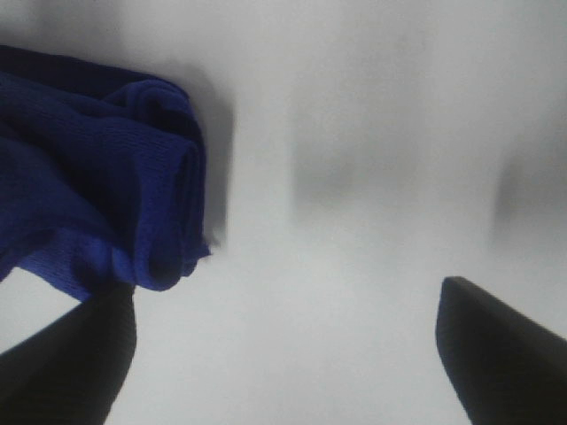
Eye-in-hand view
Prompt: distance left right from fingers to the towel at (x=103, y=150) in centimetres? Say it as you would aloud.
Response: left seven centimetres

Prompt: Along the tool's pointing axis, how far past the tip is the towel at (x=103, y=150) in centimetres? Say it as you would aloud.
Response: six centimetres

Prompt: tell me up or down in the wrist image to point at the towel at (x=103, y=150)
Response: up

